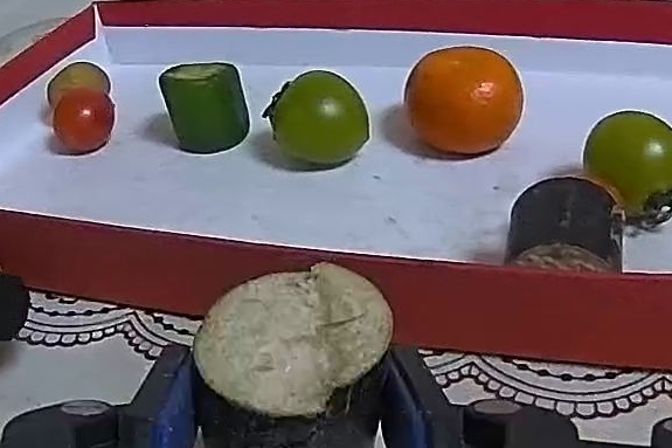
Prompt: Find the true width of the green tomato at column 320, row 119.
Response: approximately 3.4 cm

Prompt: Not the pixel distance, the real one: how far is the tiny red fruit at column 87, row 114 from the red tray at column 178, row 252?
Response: approximately 12.9 cm

